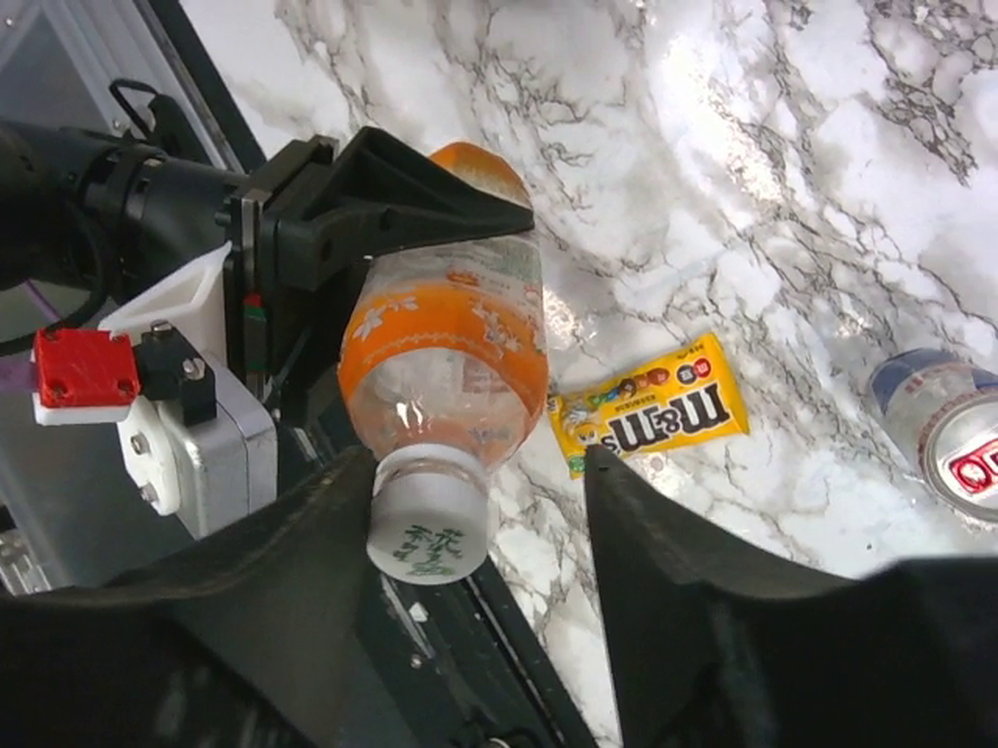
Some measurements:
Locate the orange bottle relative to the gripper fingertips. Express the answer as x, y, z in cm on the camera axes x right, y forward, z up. (-1.1, 2.4, 2.4)
